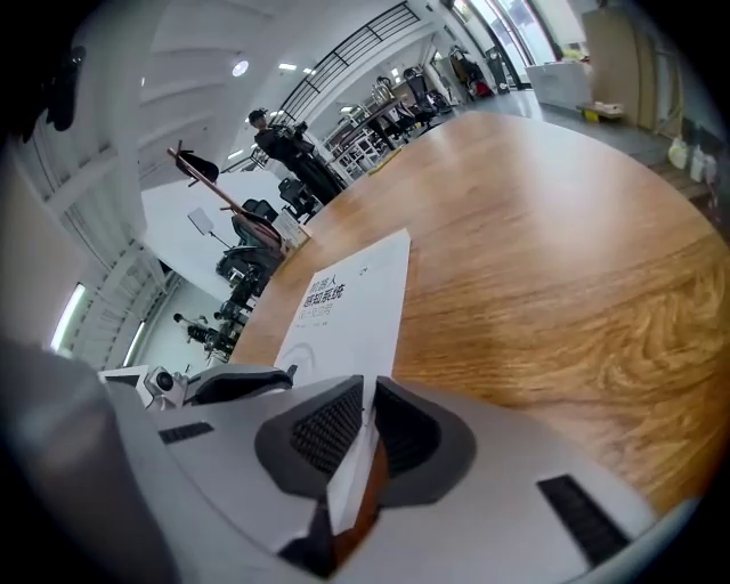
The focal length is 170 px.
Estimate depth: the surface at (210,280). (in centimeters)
230.8
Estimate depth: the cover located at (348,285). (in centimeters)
21.7
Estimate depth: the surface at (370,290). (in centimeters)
18.4
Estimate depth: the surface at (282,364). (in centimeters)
21.5
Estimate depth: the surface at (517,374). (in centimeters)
6.8
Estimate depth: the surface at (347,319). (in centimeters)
18.0
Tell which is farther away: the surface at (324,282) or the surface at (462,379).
surface at (324,282)
